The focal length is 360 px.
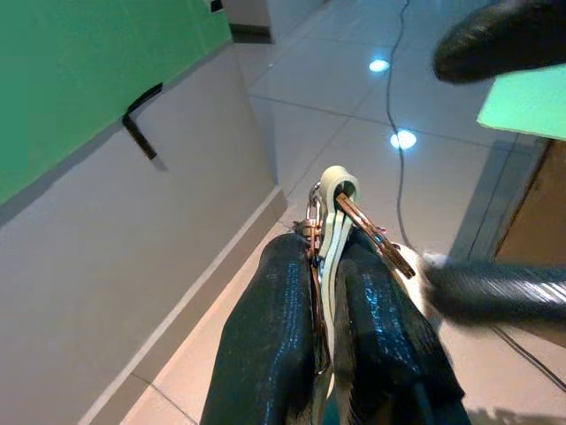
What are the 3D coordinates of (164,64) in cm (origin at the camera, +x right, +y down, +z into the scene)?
(-20.7, -25.3, 60.1)

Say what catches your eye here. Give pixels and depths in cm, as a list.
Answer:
- keys (338, 206): 8.9 cm

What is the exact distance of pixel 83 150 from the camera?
540mm

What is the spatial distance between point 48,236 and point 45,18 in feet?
1.00

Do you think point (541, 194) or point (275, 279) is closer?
point (275, 279)

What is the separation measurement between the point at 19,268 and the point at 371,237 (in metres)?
0.61

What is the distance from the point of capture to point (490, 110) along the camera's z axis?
0.41 metres

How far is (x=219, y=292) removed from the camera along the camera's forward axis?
0.95 meters

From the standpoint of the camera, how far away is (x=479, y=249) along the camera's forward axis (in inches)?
35.05

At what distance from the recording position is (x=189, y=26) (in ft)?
2.02

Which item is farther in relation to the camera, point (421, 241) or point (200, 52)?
point (421, 241)

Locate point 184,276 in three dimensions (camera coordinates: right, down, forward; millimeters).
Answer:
(-242, 150, 841)

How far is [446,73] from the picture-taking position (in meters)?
0.11

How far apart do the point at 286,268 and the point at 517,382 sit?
2.870ft

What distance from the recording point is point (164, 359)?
0.86 meters

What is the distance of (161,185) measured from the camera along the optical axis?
0.69 meters

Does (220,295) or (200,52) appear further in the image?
(220,295)

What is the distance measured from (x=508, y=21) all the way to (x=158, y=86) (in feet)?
1.97
